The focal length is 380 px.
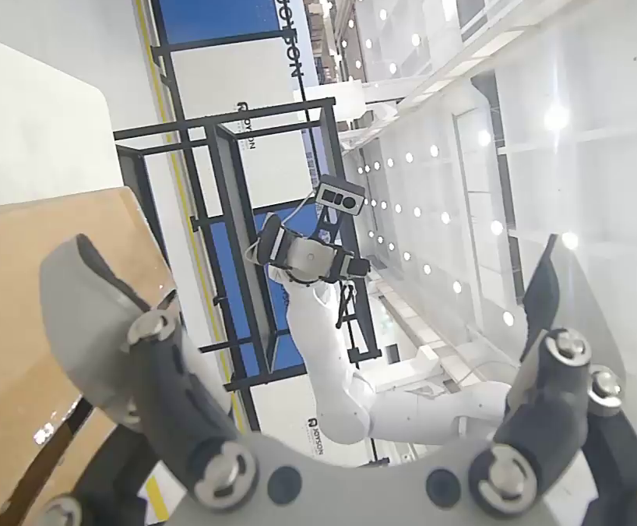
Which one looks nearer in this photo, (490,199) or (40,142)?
(40,142)

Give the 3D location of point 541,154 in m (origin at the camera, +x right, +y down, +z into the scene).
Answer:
(2.788, -1.340, 4.246)

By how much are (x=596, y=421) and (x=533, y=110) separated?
17.108 ft

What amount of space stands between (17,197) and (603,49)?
16.332 ft

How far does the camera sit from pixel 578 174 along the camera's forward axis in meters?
3.933

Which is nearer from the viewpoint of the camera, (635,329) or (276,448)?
(276,448)

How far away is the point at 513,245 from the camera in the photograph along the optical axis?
16.847 feet

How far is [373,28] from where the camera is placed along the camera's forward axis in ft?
19.033

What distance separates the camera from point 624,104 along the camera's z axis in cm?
332.9

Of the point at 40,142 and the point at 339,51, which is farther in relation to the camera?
the point at 339,51

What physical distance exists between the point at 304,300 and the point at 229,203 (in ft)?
1.924

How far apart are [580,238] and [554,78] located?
6.386 feet

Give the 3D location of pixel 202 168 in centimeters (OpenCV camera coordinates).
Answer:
(-98.4, -80.2, 323.4)

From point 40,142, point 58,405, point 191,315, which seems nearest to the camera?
point 58,405

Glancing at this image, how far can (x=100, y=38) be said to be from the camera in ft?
6.858

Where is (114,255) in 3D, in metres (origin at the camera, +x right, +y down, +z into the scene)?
(-0.173, -0.007, 0.338)

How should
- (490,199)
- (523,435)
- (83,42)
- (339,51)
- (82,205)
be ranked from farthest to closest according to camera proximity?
(339,51) > (490,199) > (83,42) > (82,205) > (523,435)

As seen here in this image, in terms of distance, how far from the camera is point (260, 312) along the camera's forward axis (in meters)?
1.242

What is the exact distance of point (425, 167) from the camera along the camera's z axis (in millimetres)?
6102

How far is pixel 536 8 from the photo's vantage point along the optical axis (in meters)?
3.413

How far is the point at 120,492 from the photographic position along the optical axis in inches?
3.30

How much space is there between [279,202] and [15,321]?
300.5 cm

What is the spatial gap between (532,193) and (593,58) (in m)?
1.709
